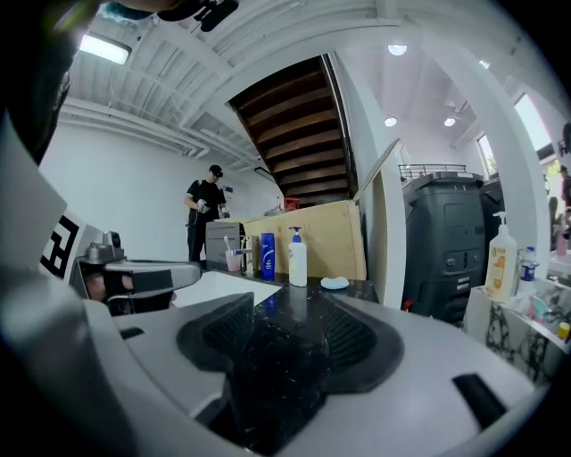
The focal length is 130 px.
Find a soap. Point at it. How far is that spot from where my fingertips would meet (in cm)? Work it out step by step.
Where the fingertips would meet: pixel (278, 291), depth ≈ 10.7 cm
Soap: pixel (335, 283), depth ≈ 39.0 cm
Forward = object depth − fingertip depth = 39.0 − 10.7 = 28.3 cm
Right of the fingertips ≈ 15.6 cm
Down from the fingertips ≈ 12.0 cm
Straight-line distance = √(forward² + right² + down²) = √(28.3² + 15.6² + 12.0²) = 34.5 cm
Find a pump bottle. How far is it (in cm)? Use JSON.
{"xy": [297, 259], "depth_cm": 43.7}
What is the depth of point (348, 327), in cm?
6.3
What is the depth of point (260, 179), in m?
3.876
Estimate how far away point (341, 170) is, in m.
2.026
